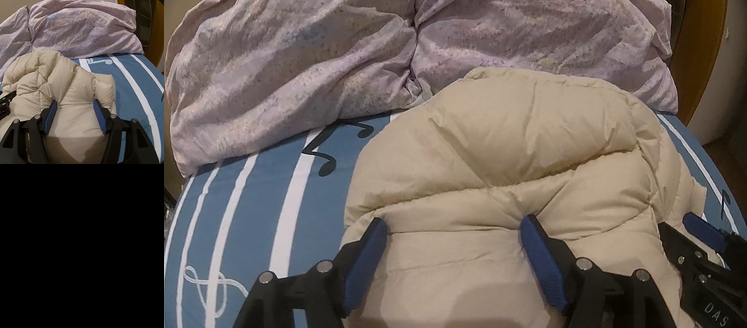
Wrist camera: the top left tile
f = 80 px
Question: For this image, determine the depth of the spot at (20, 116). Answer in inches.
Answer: 3.2 inches, roughly.

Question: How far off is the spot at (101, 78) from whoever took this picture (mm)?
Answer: Maybe 136 millimetres.

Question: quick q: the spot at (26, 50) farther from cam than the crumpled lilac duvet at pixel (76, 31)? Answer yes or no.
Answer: yes

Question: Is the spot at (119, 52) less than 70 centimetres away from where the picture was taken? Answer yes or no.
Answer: yes

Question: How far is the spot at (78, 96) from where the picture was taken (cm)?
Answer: 11.4 centimetres, roughly.

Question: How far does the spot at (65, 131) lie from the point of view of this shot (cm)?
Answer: Somewhere near 7.8 centimetres.

